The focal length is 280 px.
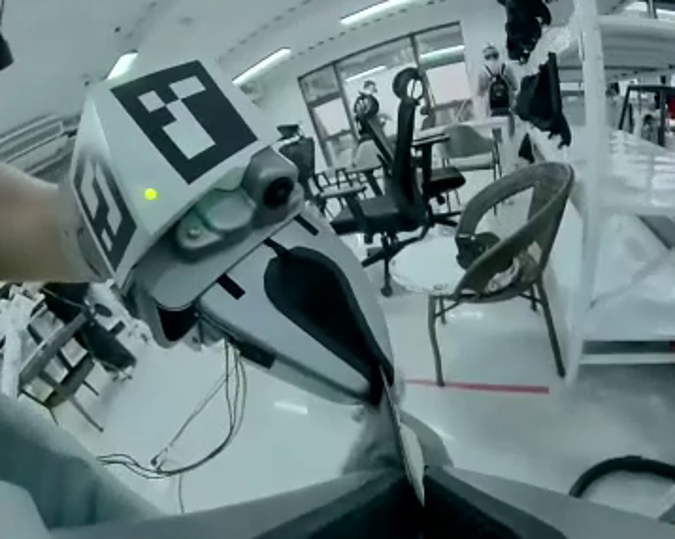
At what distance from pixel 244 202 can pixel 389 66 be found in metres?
5.169

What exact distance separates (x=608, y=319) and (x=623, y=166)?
0.569 metres

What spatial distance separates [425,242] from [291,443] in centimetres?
97.1

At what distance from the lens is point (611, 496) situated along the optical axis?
0.360 m

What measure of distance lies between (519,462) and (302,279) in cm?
87.8

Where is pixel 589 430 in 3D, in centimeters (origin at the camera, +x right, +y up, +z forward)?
(74.4, -47.5, 54.9)

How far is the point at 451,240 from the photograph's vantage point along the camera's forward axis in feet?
3.264

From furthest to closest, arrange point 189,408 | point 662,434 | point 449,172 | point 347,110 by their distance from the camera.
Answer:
point 347,110
point 449,172
point 189,408
point 662,434

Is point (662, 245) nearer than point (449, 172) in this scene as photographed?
Yes

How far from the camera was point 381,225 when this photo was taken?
159.4cm

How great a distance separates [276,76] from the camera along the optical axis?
472.7 centimetres

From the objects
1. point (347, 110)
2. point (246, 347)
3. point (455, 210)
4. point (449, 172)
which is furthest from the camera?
point (347, 110)

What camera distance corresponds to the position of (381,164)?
1908mm

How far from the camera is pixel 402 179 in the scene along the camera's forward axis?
4.875 ft

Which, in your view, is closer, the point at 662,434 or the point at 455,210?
the point at 662,434

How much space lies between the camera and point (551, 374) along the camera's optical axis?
78.3 centimetres

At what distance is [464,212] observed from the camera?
1053 millimetres

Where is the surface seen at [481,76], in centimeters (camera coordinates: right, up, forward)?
(171.4, 268.9, 326.4)

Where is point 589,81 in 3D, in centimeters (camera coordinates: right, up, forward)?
(47.0, 42.5, 40.8)

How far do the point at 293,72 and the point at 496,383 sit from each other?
547.5cm

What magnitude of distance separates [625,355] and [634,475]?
0.392 metres

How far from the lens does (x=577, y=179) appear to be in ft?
1.972

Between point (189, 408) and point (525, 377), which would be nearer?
point (525, 377)
